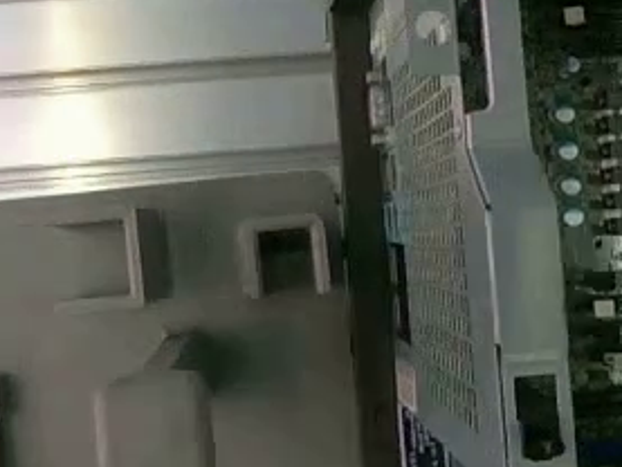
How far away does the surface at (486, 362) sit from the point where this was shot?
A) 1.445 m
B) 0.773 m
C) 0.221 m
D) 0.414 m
C

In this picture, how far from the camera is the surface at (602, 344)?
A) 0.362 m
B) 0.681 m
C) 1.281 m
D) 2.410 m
A

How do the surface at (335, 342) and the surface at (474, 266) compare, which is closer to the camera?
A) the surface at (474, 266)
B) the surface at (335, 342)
A

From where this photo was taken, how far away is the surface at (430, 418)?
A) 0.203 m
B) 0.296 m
B

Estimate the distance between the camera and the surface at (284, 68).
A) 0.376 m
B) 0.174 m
A

